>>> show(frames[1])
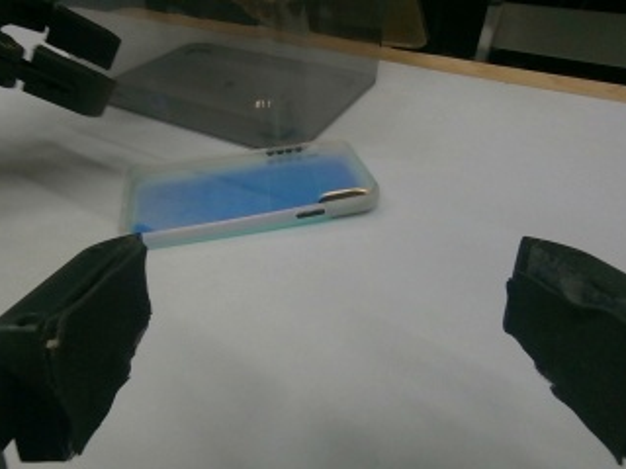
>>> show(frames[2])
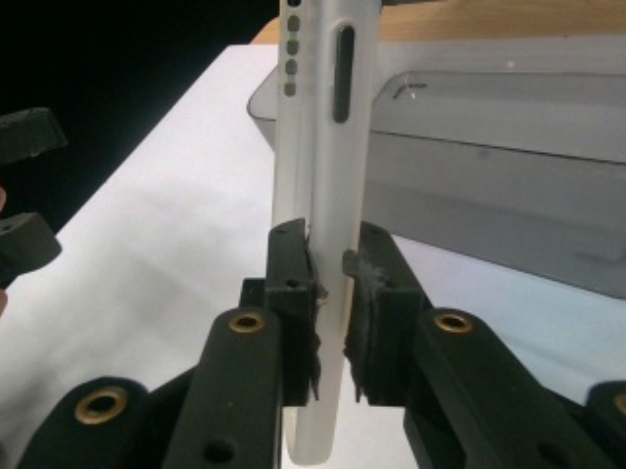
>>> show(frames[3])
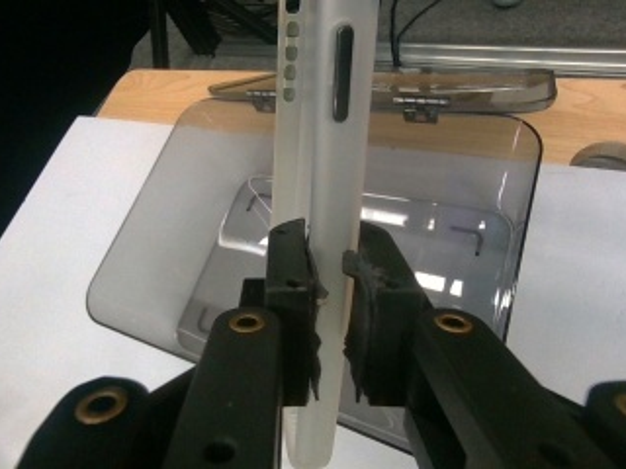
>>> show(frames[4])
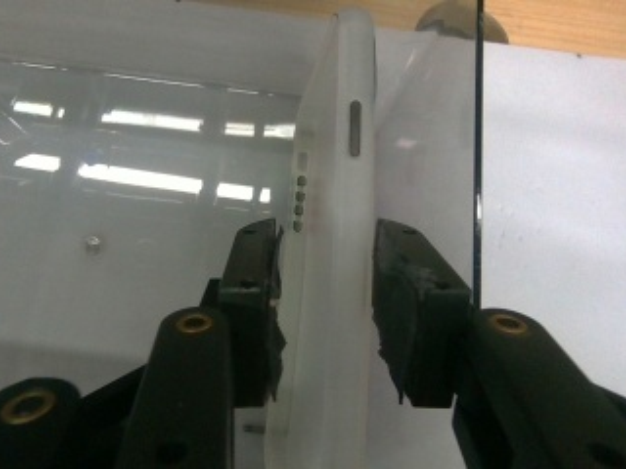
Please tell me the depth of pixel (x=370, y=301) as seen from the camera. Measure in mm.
92 millimeters

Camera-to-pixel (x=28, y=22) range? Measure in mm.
190 millimeters

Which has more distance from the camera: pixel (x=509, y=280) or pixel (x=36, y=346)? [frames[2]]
Pixel (x=36, y=346)

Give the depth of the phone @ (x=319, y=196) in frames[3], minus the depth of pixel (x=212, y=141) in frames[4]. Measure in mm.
-102 millimeters

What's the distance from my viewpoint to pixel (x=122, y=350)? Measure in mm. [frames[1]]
76 millimeters

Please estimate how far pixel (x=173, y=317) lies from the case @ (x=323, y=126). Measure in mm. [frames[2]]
280 millimeters

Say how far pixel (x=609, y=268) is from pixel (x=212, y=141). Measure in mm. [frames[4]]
185 millimeters

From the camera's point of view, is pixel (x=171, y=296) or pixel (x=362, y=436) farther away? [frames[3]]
Pixel (x=171, y=296)

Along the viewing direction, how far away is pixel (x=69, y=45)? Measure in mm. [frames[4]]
190 millimeters

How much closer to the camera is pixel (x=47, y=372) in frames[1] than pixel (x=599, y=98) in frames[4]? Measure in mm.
157 millimeters

